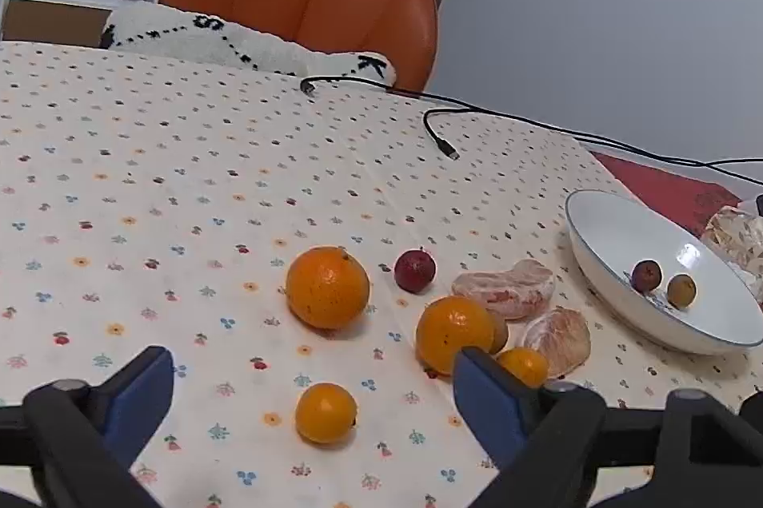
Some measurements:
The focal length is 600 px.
Q: Width across the small orange, please.
A: approximately 0.025 m
Q: The dark red fruit is how far from the camera?
A: approximately 0.346 m
Q: In terms of depth, which comes first from the camera: the small orange or the flowered tablecloth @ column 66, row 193?
A: the small orange
